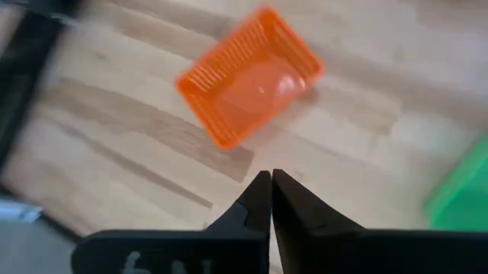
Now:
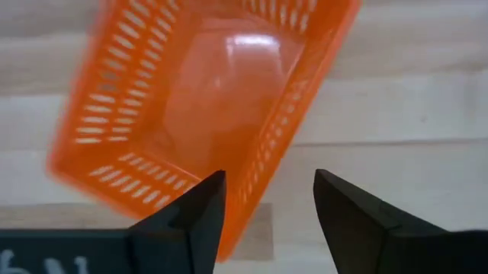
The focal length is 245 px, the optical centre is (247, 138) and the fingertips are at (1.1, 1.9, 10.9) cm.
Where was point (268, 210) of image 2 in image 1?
[251, 156]
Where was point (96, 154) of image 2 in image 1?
[193, 90]
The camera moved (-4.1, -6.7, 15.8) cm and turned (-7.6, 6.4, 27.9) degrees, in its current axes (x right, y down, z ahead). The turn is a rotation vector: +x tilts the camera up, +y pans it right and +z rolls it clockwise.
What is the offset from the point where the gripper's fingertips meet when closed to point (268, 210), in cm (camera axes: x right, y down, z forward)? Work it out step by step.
In image 1: (251, 156)
Lens distortion: small
Without the rotation = (251, 156) rotated by (7.6, -6.4, -27.9) degrees = (225, 127)
Disparity in y = 127 - 210 = -83 px
Pixels from centre = 127 - 138 = -11 px
Depth = (focal length * move down - pixels from centre * move ahead) / disparity = (245 * (-6.7) - (-11) * 15.8) / (-83) = (-1641.5 - (-173.8)) / (-83) = -1467.7 / (-83) = 17.7 cm
Right of the camera = (x - centre x) * depth / focal length = (268 - 247) * 17.7 / 245 = 1.5 cm
Down from the camera = (y - centre y) * depth / focal length = (210 - 138) * 17.7 / 245 = 5.2 cm
From the fingertips = (right, down, depth) - fingertips = (1.5, 5.2, 17.7) - (1.1, 1.9, 10.9) = (0.4, 3.3, 6.8) cm
Between the fingers? no
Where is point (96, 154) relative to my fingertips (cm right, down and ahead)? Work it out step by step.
In image 1: (193, 90)
Lens distortion: small
Without the rotation = (193, 90) rotated by (7.6, -6.4, -27.9) degrees = (137, 94)
Disparity in y = 94 - 154 = -60 px
Pixels from centre = 94 - 138 = -44 px
Depth = (focal length * move down - pixels from centre * move ahead) / disparity = (245 * (-6.7) - (-44) * 15.8) / (-60) = (-1641.5 - (-695.2)) / (-60) = -946.3 / (-60) = 15.8 cm
Right of the camera = (x - centre x) * depth / focal length = (96 - 247) * 15.8 / 245 = -9.7 cm
Down from the camera = (y - centre y) * depth / focal length = (154 - 138) * 15.8 / 245 = 1.0 cm
From the fingertips = (right, down, depth) - fingertips = (-9.7, 1.0, 15.8) - (1.1, 1.9, 10.9) = (-10.8, -0.9, 4.9) cm
Between the fingers? no
